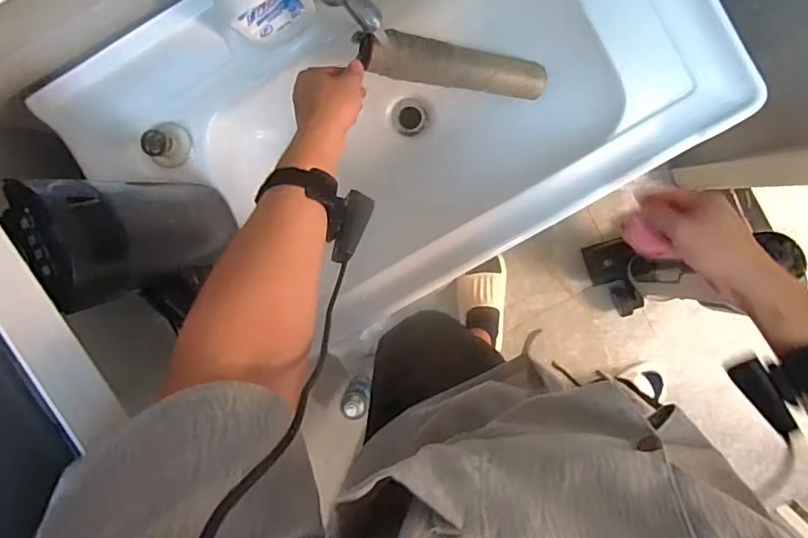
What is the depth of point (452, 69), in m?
0.676
